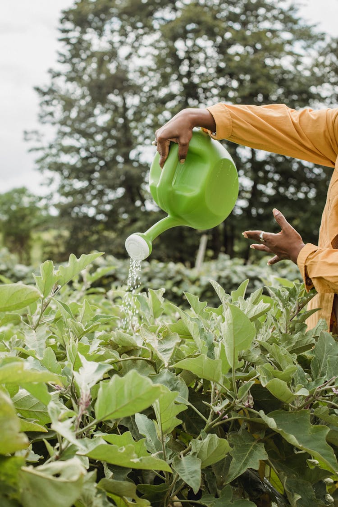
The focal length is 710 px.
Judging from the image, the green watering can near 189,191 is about 0.4 m long.
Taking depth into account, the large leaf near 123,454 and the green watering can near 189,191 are 1.0 m apart.
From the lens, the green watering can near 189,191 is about 2.0 m away.
